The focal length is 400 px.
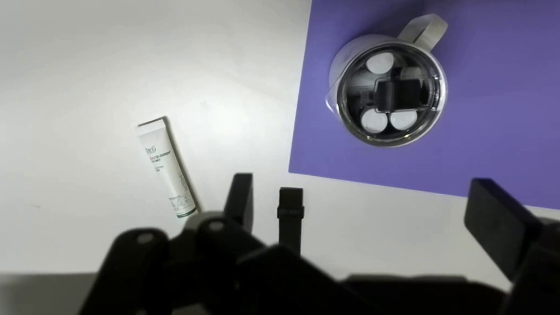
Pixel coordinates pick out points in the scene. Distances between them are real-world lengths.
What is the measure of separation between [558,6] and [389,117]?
21.0cm

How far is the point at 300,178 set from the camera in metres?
0.445

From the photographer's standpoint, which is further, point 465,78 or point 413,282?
point 465,78

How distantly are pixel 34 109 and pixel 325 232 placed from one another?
349mm

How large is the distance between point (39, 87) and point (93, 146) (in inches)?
3.18

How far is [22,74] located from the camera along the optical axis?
421 millimetres

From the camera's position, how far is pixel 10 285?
0.520 meters

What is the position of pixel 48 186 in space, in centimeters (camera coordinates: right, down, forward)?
(-26.6, 3.3, 46.6)

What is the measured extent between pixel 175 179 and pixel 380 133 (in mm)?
228

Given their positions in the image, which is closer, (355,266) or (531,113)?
(531,113)

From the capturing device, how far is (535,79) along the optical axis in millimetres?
393

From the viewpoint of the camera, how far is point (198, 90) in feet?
1.366

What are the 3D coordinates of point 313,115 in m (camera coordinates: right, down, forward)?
(0.035, -0.045, 0.418)

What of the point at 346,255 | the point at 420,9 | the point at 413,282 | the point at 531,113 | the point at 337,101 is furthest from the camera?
the point at 346,255

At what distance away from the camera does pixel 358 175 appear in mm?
440

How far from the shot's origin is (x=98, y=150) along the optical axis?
0.447 meters

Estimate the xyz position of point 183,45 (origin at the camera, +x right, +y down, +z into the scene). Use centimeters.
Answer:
(-9.7, -11.3, 40.1)

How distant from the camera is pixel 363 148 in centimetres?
42.8

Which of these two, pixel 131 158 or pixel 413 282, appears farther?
pixel 131 158

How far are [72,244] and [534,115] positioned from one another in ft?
1.776

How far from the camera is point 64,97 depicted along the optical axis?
42.8 cm

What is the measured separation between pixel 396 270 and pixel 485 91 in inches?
9.02

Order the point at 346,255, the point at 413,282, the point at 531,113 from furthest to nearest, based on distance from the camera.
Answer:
1. the point at 346,255
2. the point at 531,113
3. the point at 413,282
